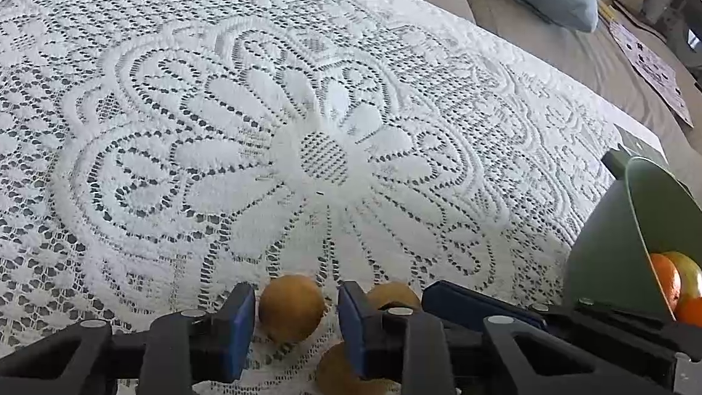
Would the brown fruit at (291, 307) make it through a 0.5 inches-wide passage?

no

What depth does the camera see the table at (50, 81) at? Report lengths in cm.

The camera sees the table at (50, 81) at a depth of 20.3 centimeters.

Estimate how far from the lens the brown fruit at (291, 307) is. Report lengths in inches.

Looking through the camera, the brown fruit at (291, 307) is about 6.3 inches away.

